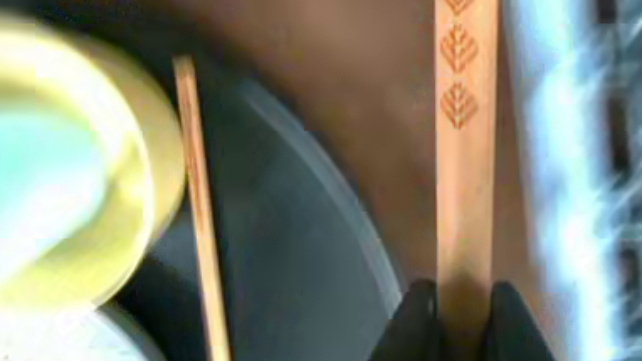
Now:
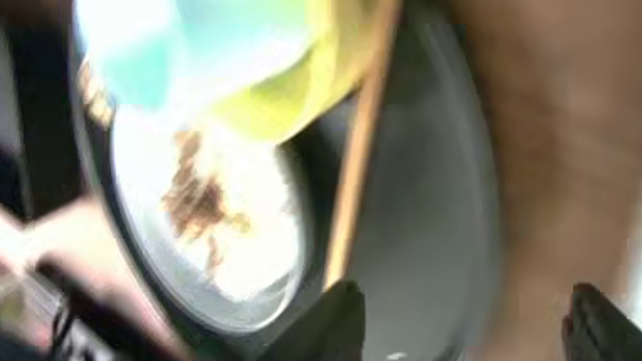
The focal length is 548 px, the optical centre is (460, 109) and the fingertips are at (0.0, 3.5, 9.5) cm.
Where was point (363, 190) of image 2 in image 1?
[228, 326]
